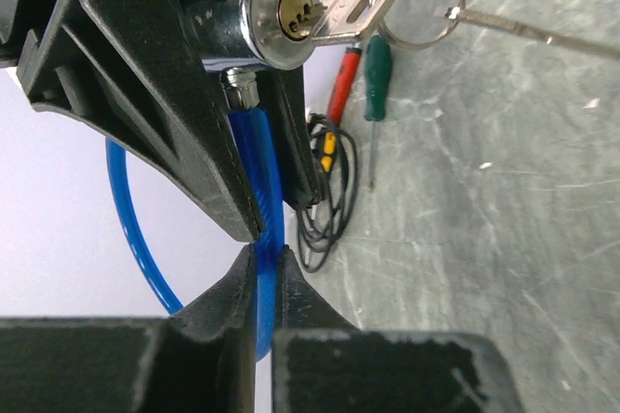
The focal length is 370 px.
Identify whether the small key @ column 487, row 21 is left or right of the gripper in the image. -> right
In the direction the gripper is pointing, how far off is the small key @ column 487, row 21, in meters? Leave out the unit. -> 0.186
